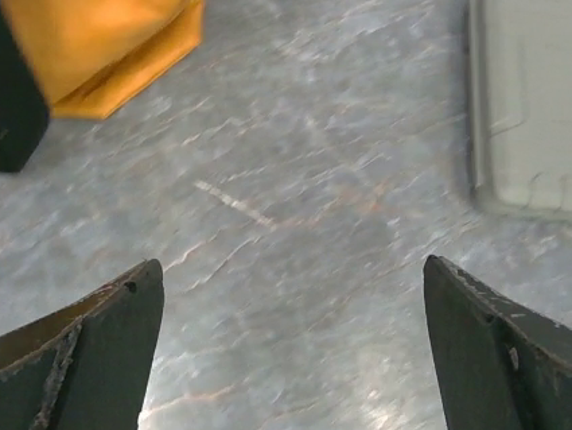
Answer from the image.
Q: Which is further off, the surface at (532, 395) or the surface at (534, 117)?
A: the surface at (534, 117)
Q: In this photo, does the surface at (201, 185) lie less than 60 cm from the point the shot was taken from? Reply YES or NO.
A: YES
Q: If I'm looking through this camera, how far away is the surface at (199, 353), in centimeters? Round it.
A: 37 cm
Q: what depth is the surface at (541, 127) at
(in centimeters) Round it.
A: 39 cm
